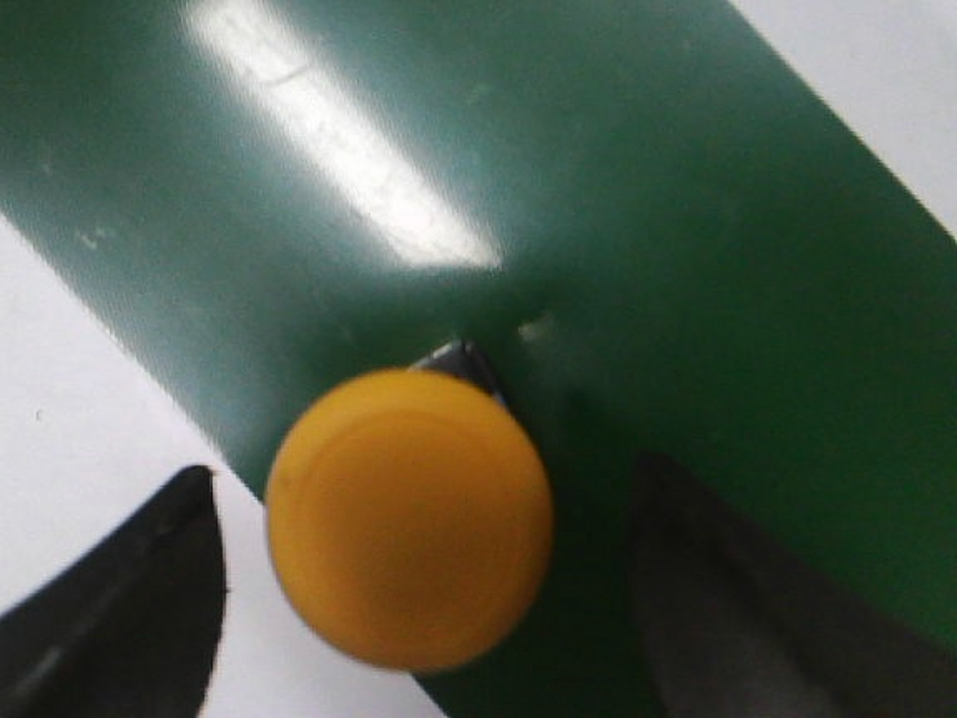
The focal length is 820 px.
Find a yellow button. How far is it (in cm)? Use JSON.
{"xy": [409, 494], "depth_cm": 10.8}
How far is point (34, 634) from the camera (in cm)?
7.4
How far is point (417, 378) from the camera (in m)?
0.115
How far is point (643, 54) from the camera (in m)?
0.181
